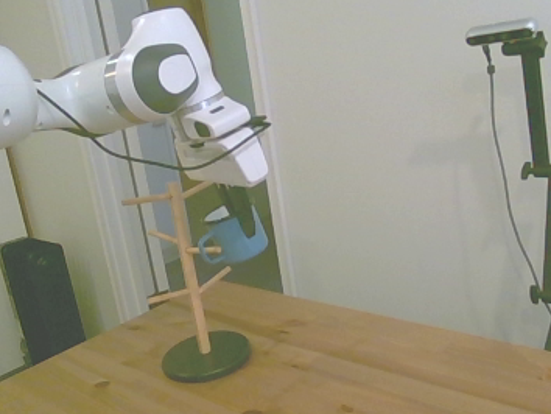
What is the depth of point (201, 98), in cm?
83.2
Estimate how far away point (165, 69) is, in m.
0.748
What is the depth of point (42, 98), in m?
0.732
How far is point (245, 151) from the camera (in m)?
0.818
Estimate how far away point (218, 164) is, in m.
0.873
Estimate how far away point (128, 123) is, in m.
0.785
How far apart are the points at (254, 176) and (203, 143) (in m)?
0.097
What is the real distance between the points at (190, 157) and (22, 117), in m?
0.374
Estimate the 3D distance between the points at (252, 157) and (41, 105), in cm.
26.6
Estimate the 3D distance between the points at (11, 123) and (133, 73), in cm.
19.3
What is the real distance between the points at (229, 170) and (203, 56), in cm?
15.7
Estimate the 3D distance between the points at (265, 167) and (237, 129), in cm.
6.3
